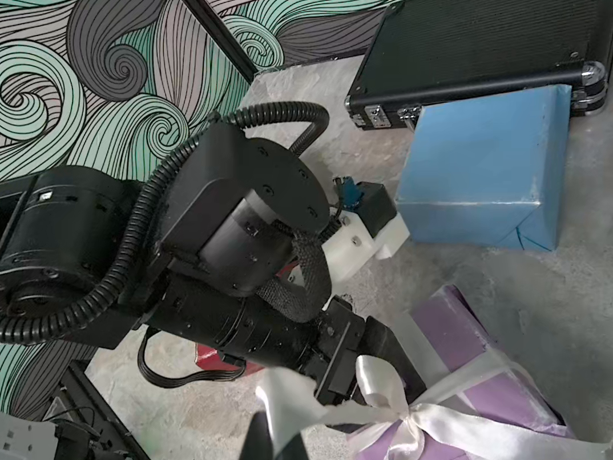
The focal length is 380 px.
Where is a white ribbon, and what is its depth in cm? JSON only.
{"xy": [504, 448], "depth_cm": 22.6}
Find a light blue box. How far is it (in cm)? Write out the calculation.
Location: (482, 179)
Edges: (476, 243), (487, 96)
Apparent size = √((487 − 476)² + (243 − 96)²) = 147 px
Actual size ≈ 14.4 cm
Depth = focal length × actual size / apparent size = 380 × 14.4 / 147 = 37.2 cm
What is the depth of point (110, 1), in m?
0.76
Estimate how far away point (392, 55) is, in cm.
56.4
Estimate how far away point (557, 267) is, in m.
0.36
